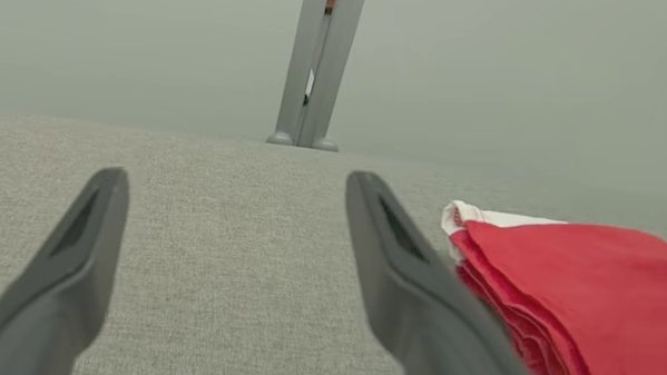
depth at pixel (481, 278)	306 mm
pixel (396, 120)/the garment located at (659, 354) closer to camera	the garment located at (659, 354)
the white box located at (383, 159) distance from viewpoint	not found
